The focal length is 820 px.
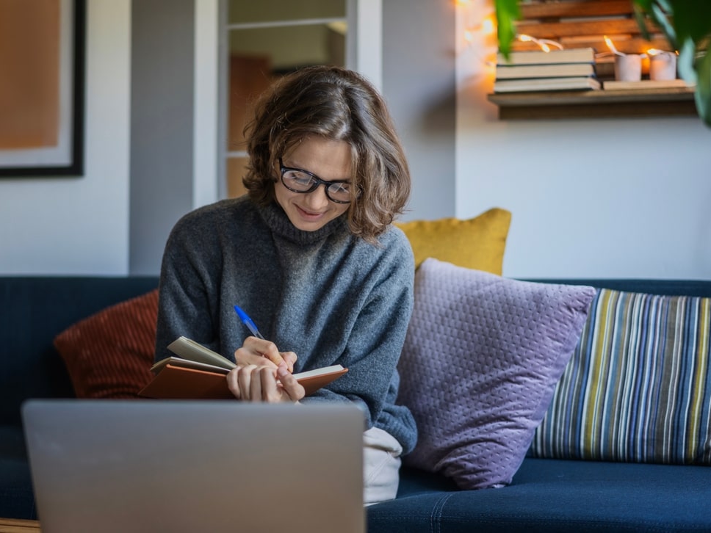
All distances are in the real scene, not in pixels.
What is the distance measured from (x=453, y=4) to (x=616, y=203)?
2.53ft

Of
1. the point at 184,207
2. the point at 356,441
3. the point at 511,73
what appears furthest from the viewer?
the point at 184,207

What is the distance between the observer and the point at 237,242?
1.78 m

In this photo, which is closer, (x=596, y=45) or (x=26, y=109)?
(x=596, y=45)

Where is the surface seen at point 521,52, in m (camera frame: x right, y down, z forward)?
(0.46, -0.59, 2.28)

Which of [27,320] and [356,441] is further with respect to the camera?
[27,320]

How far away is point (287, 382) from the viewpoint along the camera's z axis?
1355mm

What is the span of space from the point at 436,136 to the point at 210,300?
104cm

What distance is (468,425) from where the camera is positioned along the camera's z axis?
5.83 ft

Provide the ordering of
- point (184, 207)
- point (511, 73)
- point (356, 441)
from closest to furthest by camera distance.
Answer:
point (356, 441) → point (511, 73) → point (184, 207)

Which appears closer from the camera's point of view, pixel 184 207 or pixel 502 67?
pixel 502 67

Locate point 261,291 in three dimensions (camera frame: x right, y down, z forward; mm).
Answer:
(-201, 53, 1771)

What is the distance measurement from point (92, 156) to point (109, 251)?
1.06 feet

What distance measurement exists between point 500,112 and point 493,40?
22cm

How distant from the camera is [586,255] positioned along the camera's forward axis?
7.90 feet

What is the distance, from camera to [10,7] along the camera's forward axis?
9.24 ft

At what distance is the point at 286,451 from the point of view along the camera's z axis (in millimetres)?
857

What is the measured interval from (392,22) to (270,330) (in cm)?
124

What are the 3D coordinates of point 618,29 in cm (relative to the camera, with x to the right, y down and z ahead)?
(74, -66, 231)

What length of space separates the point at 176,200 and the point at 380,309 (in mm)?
1209

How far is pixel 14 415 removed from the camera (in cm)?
238

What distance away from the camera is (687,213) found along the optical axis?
2.33 m

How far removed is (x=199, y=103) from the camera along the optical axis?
2.71 metres
